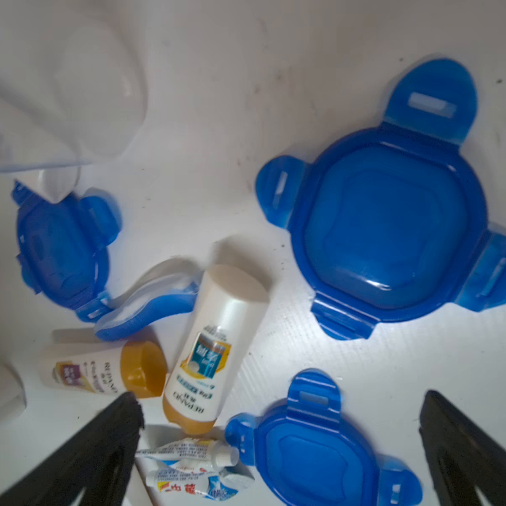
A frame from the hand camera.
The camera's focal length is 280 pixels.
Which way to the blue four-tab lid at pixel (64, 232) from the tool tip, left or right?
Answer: To line up with the blue four-tab lid at pixel (64, 232), the gripper must shift left.
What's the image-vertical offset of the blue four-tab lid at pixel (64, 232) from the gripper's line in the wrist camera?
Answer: The up/down move of the end effector in its own frame that lines it up with the blue four-tab lid at pixel (64, 232) is 4 mm up.
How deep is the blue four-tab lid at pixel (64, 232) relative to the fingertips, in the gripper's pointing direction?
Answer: The remaining forward travel before the fingers are even with the blue four-tab lid at pixel (64, 232) is 126 mm.
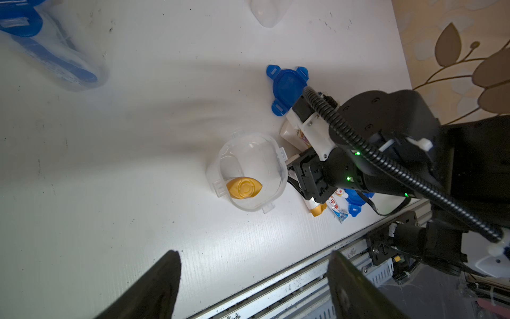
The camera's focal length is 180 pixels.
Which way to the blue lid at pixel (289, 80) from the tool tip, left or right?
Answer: To line up with the blue lid at pixel (289, 80), the gripper must shift right.
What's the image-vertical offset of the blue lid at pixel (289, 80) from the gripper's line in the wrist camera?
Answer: The up/down move of the end effector in its own frame that lines it up with the blue lid at pixel (289, 80) is 57 mm up.
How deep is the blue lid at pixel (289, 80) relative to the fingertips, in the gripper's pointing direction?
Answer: The remaining forward travel before the fingers are even with the blue lid at pixel (289, 80) is 346 mm.
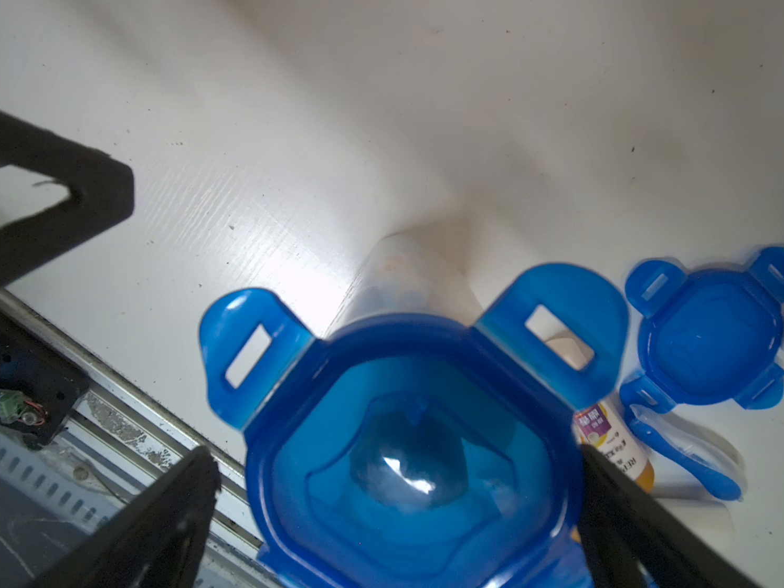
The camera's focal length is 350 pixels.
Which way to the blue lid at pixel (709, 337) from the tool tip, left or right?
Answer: To line up with the blue lid at pixel (709, 337), the gripper must shift right.
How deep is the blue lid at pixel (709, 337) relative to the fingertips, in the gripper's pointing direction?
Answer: The remaining forward travel before the fingers are even with the blue lid at pixel (709, 337) is 126 mm.
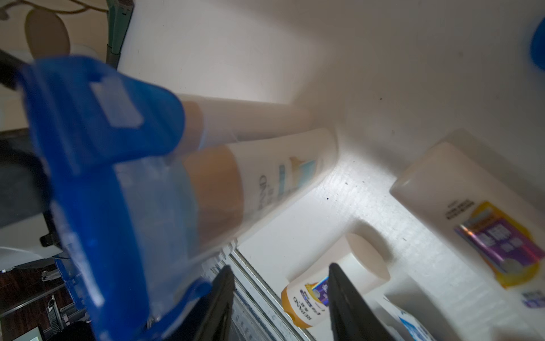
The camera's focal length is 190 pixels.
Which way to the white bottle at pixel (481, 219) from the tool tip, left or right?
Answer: To line up with the white bottle at pixel (481, 219), the gripper must shift right.
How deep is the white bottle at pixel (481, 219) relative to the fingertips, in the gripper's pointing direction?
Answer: The remaining forward travel before the fingers are even with the white bottle at pixel (481, 219) is 11 mm.
